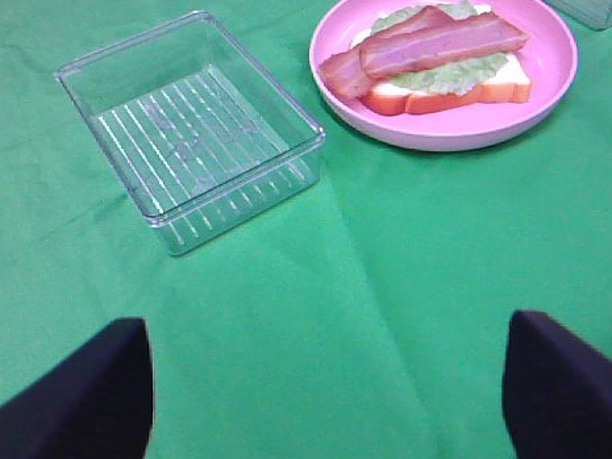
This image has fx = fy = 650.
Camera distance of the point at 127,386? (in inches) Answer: 4.3 in, roughly.
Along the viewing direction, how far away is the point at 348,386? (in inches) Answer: It's about 15.0 in away.
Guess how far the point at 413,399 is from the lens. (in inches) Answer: That's 14.7 in.
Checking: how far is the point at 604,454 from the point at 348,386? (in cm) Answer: roughly 30.3 cm
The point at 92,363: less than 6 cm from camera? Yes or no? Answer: No.
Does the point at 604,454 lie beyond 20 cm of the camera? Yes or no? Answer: No.
